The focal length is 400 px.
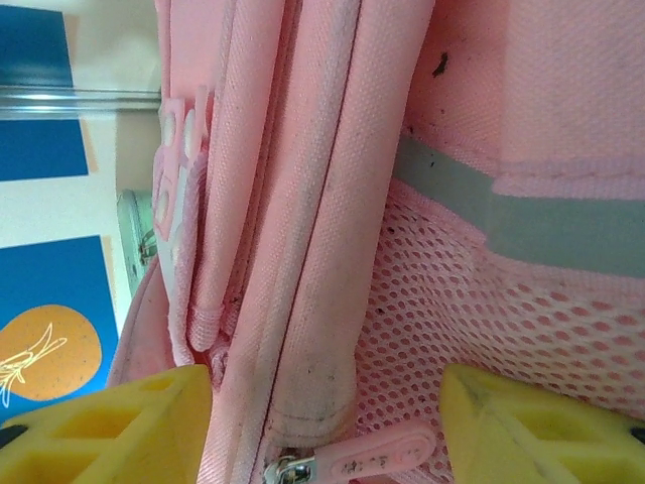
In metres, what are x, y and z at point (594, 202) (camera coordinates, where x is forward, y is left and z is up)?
(0.061, -0.042, 0.006)

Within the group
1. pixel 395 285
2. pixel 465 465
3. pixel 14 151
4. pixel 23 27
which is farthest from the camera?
pixel 14 151

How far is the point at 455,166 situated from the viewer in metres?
0.086

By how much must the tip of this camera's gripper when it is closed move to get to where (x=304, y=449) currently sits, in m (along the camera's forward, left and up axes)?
(0.002, 0.005, -0.017)

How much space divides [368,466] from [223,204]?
0.074 m

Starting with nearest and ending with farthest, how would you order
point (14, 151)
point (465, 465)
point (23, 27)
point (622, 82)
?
point (622, 82)
point (465, 465)
point (23, 27)
point (14, 151)

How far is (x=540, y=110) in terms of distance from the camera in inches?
2.54

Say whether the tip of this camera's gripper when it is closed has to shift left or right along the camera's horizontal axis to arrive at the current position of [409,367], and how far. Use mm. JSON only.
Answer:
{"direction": "right", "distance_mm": 22}

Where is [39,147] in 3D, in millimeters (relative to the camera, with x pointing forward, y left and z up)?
(661, 473, 159)

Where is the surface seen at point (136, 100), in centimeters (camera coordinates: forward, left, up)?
(71.7, 33.6, 25.9)

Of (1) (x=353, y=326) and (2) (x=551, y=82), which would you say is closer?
(2) (x=551, y=82)

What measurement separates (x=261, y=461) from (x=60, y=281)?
72.4cm

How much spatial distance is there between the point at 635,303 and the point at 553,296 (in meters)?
0.012

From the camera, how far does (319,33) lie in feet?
0.235

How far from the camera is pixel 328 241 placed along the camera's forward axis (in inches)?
3.27

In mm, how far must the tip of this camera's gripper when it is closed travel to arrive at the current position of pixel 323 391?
2

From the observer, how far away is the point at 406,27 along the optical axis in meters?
0.069

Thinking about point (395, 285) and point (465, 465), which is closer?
point (465, 465)

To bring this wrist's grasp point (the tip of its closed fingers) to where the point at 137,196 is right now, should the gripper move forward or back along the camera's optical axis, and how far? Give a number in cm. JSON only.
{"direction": "forward", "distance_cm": 45.0}

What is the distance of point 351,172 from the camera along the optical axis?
0.255ft

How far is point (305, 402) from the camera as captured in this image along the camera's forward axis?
0.310 ft

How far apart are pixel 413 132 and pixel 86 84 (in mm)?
718

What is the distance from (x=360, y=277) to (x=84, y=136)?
0.765 meters

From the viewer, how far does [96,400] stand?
72mm

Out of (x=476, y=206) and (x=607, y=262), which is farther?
(x=476, y=206)

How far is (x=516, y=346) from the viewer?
78mm
